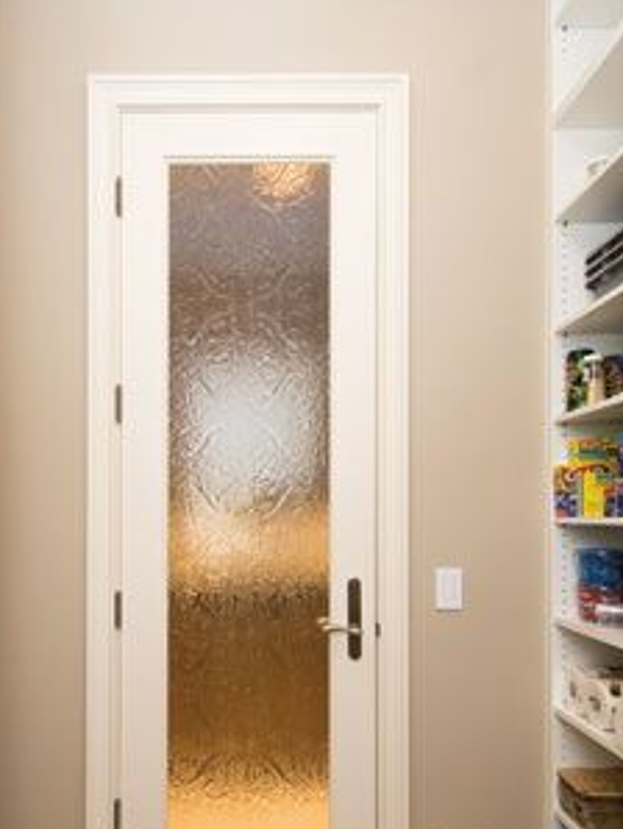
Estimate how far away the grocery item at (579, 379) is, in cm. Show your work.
Edges: (581, 347), (570, 411)
Real size: about 17.7 cm
Apparent size = sqrt((581 - 570)^2 + (411 - 347)^2) = 65 px
Focal length: about 780 px
Distance = focal length * real size / apparent size = 780 * 17.7 / 65 = 212.4 cm
